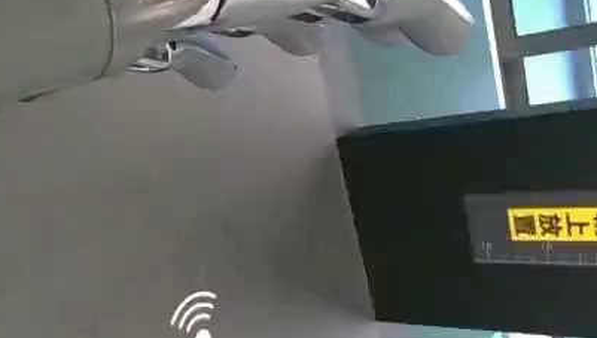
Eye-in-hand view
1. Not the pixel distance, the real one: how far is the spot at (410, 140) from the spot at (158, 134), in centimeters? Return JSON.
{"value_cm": 18.3}
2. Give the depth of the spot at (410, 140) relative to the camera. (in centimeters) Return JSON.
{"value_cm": 44.5}
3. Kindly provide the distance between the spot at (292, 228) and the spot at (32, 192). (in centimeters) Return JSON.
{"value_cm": 19.0}
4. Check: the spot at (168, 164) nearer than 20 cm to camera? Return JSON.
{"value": false}
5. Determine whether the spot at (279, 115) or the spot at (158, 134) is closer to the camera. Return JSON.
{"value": "spot at (158, 134)"}
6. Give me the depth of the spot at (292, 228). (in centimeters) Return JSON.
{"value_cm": 43.3}
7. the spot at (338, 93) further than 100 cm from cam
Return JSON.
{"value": false}
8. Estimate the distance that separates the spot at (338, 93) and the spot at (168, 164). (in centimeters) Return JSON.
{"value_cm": 18.3}
